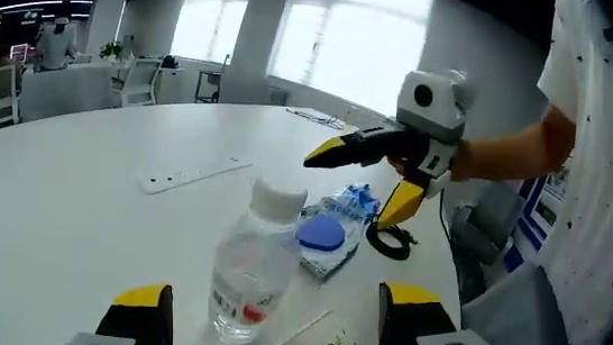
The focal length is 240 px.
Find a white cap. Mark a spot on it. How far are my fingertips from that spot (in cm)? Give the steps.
Where the fingertips would meet: pixel (271, 274), depth ≈ 12.4 cm
White cap: pixel (277, 207), depth ≈ 13.3 cm
Forward = object depth - fingertip depth = 13.3 - 12.4 = 0.9 cm
Right of the fingertips ≈ 0.3 cm
Down from the fingertips ≈ -3.7 cm
Total distance = √(forward² + right² + down²) = √(0.9² + 0.3² + (-3.7)²) = 3.8 cm
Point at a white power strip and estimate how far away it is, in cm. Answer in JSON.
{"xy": [155, 182], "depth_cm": 40.4}
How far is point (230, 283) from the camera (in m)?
0.150
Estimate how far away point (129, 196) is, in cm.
34.7
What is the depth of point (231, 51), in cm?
306.8
